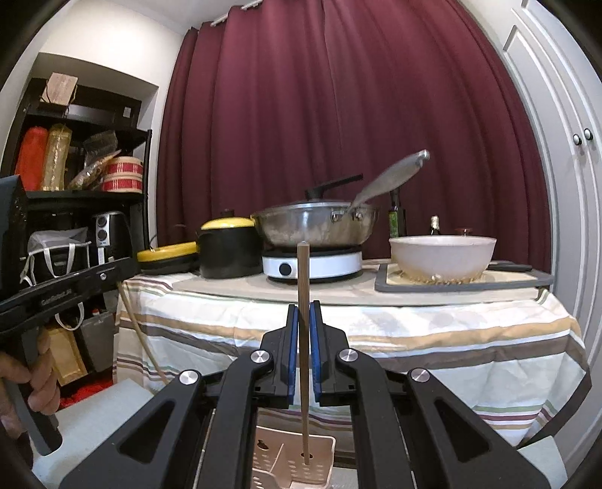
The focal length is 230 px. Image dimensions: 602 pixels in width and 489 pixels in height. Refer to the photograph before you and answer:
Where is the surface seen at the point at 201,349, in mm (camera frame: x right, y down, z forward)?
(-223, 210, 441)

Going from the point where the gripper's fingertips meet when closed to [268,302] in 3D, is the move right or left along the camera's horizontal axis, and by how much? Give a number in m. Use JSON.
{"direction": "left", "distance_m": 0.072}

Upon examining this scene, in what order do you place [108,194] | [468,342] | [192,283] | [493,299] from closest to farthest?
[468,342] < [493,299] < [192,283] < [108,194]

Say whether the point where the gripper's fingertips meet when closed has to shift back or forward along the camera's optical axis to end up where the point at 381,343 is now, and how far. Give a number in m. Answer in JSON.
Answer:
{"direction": "forward", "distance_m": 0.179}

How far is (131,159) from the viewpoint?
2.626 ft

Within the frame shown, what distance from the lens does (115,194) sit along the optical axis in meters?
0.75

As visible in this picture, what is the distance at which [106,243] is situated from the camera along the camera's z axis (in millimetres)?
718

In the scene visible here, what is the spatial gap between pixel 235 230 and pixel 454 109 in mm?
907

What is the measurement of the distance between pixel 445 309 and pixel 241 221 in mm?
559

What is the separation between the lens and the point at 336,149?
32.18 inches

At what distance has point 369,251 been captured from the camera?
2.641 feet

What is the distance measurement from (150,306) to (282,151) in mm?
759

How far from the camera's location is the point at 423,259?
36.1 cm

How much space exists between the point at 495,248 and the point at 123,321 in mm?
1377

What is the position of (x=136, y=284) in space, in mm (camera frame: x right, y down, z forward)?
(-582, 108, 643)

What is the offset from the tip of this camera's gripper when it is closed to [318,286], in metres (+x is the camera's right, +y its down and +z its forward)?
(0.030, 0.033, 0.361)

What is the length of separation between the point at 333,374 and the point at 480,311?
0.34 meters

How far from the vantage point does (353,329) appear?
34.4 centimetres

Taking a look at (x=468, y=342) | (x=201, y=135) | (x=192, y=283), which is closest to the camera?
(x=468, y=342)

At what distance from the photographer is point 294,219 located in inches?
18.02

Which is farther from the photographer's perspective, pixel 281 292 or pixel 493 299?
pixel 281 292

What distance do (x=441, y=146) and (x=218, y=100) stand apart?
1.06 m

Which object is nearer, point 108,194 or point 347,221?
point 347,221

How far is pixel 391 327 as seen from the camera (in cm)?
32.4

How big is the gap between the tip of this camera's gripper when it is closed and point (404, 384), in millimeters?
73

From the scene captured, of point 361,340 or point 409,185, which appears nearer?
point 361,340

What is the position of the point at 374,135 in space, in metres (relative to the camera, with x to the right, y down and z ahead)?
(0.267, -0.444, 0.758)
